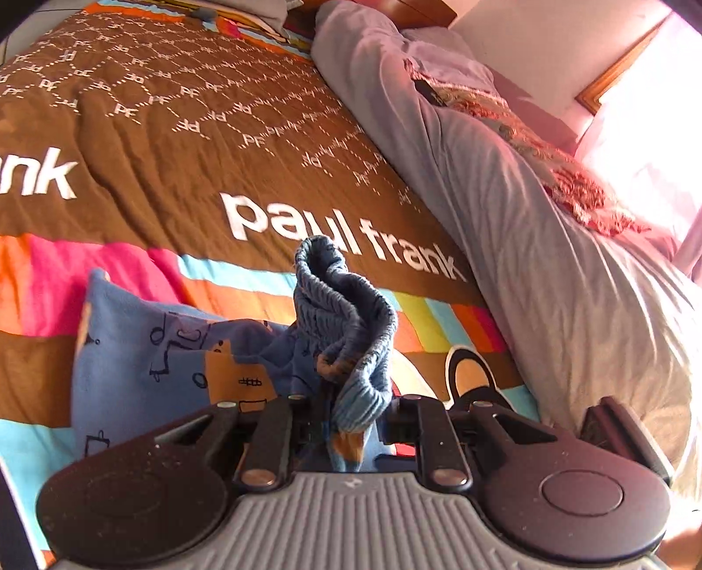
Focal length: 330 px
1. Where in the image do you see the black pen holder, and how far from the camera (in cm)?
not in frame
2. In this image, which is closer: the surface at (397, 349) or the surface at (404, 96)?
surface at (397, 349)
